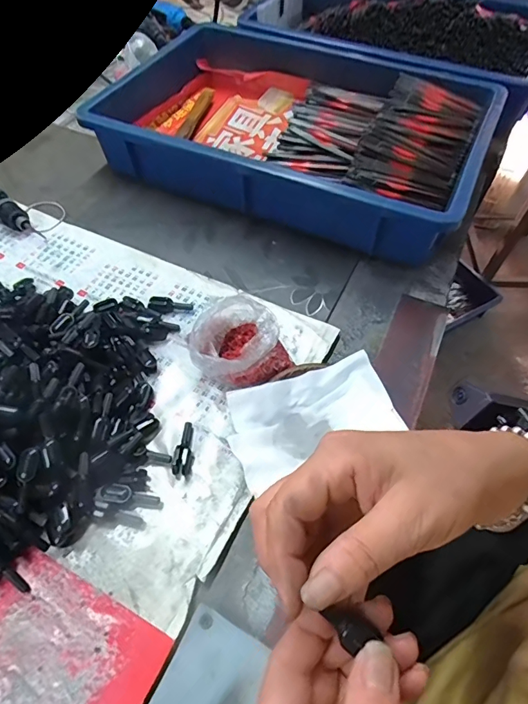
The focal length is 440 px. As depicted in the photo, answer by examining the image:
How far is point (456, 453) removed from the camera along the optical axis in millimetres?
205

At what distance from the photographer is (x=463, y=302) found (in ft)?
4.027

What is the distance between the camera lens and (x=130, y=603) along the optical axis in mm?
287

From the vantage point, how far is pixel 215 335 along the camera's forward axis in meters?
0.385

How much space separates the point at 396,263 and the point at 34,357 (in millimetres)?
356

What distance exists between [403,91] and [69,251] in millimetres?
434

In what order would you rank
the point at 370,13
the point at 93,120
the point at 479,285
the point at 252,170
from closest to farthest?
1. the point at 252,170
2. the point at 93,120
3. the point at 370,13
4. the point at 479,285

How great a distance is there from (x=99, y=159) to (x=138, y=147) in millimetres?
99

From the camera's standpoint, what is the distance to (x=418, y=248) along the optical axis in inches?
16.87

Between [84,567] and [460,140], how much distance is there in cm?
55.7

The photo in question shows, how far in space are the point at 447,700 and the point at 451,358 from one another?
951 millimetres

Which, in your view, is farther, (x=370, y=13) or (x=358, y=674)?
(x=370, y=13)

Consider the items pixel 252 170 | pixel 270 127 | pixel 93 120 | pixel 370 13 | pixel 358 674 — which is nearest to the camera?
pixel 358 674

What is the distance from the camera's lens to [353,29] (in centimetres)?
73.0

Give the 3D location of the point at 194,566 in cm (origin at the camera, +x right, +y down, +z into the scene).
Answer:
(-4.7, 14.6, 29.7)

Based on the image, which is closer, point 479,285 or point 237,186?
point 237,186

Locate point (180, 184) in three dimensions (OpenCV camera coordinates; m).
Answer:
(-0.098, -0.197, 0.514)

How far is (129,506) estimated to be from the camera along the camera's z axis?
1.038ft

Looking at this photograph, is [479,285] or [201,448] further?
[479,285]

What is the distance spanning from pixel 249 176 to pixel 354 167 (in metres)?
0.107

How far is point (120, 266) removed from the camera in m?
0.462

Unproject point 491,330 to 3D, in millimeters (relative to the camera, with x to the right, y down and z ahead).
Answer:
(625, -59, 1200)

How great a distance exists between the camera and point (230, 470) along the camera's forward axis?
1.105ft
